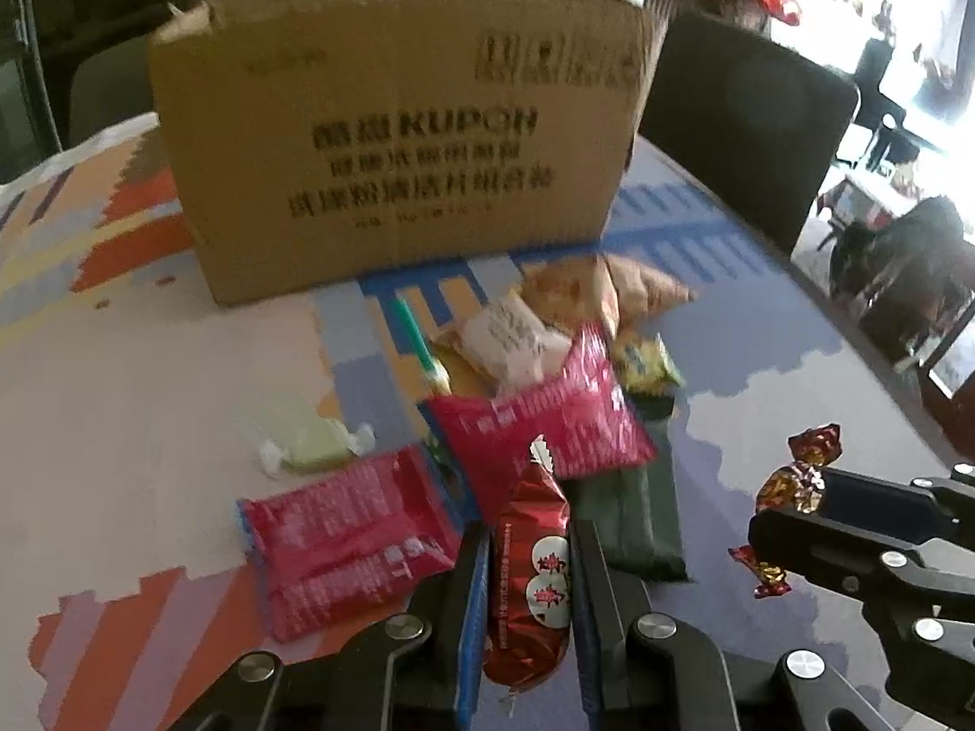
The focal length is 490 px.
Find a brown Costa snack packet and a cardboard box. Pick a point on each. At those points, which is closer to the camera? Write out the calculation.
Brown Costa snack packet: pixel (527, 640), depth ≈ 9.8 cm
Cardboard box: pixel (345, 129), depth ≈ 17.2 cm
Depths: 9.8 < 17.2
Answer: brown Costa snack packet
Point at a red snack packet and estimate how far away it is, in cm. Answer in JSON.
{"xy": [341, 546], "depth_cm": 15.2}
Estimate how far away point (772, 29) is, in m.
1.97
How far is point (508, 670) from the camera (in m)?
0.10
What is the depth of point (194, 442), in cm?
17.9
